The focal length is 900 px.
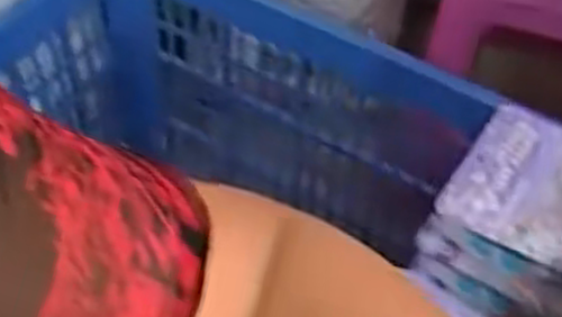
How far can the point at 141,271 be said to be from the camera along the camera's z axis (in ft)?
0.936

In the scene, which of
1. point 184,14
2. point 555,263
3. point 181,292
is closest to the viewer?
point 181,292

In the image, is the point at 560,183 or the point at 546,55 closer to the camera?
the point at 560,183

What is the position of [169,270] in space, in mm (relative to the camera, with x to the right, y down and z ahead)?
(-36, 36, 293)

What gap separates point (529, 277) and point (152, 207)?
0.620 meters

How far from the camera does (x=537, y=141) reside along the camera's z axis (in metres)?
0.903

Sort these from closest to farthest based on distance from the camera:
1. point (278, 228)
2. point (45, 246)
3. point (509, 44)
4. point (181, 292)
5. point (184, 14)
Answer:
1. point (45, 246)
2. point (181, 292)
3. point (278, 228)
4. point (184, 14)
5. point (509, 44)

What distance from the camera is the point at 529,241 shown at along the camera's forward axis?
0.826 m

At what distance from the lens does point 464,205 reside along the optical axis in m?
0.860

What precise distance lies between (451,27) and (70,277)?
1068mm

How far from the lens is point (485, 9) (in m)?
1.192

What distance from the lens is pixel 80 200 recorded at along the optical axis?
0.888ft

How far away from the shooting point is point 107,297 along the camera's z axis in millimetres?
276

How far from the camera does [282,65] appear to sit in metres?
1.394

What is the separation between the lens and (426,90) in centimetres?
102.9

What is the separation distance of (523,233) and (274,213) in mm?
522

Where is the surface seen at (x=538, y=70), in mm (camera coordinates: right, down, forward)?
(450, -154, 1565)

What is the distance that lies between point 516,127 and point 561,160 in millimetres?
57

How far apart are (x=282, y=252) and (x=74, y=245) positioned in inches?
3.95

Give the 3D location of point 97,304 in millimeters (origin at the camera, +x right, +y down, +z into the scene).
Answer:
(-56, 44, 274)

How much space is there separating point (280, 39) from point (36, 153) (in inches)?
33.56

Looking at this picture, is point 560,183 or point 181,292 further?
point 560,183

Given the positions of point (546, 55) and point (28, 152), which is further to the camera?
point (546, 55)
